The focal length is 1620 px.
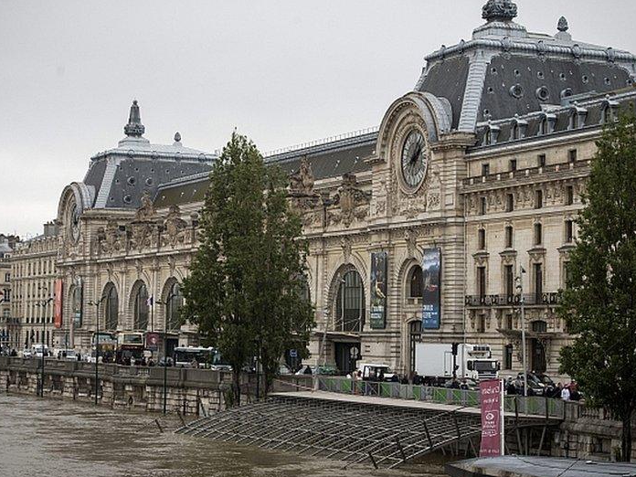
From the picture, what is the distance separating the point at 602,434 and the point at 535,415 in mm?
4327

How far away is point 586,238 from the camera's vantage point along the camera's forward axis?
6464cm

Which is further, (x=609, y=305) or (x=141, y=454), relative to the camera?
(x=141, y=454)

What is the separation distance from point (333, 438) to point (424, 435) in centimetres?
659

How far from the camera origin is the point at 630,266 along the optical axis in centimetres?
6313

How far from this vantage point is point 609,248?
64.2 m

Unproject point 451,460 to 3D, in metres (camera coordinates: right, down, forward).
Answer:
(5.70, 9.44, 69.15)

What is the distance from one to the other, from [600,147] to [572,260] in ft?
15.4

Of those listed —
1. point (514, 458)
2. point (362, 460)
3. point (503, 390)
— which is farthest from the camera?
point (362, 460)

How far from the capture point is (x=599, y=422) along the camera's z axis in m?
65.5

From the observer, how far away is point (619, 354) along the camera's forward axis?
62583 millimetres

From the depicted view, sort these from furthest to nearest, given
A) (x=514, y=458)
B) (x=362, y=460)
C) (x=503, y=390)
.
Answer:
(x=362, y=460) → (x=503, y=390) → (x=514, y=458)

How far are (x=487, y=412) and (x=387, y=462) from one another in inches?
455

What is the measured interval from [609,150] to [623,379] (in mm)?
9199

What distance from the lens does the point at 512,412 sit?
69330 mm

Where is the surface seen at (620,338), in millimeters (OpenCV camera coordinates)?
(11593, 3842, 62429)

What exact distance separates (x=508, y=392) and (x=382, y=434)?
1033 centimetres

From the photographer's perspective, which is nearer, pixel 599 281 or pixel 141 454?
pixel 599 281

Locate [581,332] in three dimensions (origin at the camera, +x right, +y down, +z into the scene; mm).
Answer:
(10303, 3661, 63531)

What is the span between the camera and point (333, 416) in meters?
76.9

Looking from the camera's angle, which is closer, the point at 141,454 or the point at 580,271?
the point at 580,271

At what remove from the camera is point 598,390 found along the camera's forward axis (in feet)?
205

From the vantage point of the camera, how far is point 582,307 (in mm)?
63816
